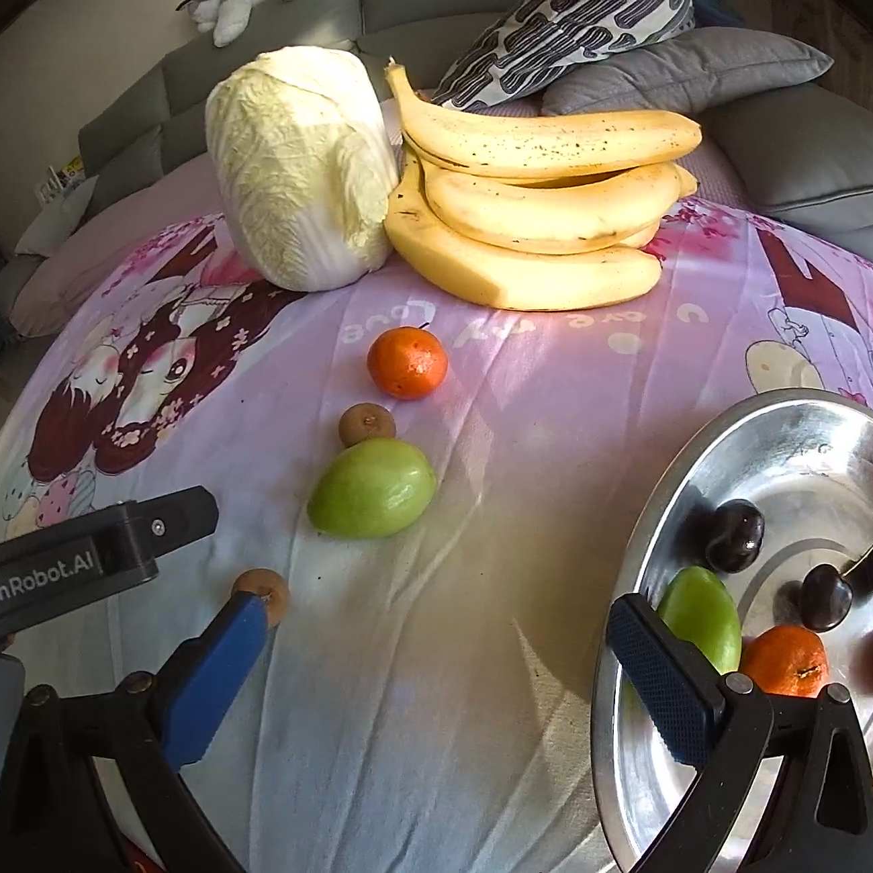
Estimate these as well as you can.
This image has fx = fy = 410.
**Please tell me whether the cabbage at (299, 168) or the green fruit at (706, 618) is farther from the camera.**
cabbage

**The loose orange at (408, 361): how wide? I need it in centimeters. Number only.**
3.7

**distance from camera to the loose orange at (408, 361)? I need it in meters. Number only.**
0.181

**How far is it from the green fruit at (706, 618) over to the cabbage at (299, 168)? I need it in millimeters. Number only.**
258

